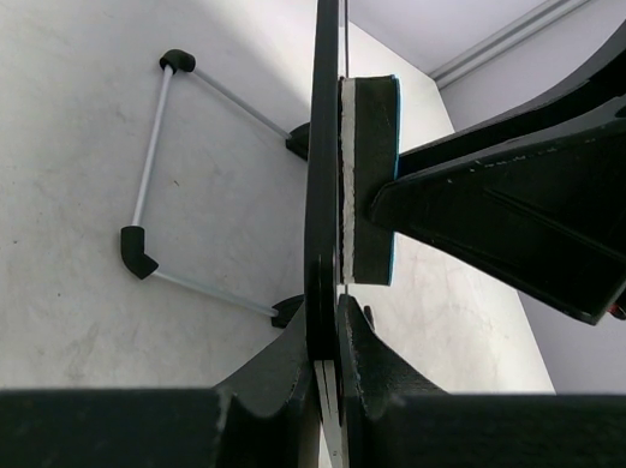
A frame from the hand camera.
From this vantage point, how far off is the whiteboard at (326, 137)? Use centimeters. Approximately 10.2 centimeters.
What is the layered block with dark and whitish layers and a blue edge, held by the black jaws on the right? It looks like an eraser.
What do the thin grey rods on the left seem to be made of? Metal
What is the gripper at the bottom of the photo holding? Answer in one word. Board
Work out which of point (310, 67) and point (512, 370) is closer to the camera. Point (310, 67).
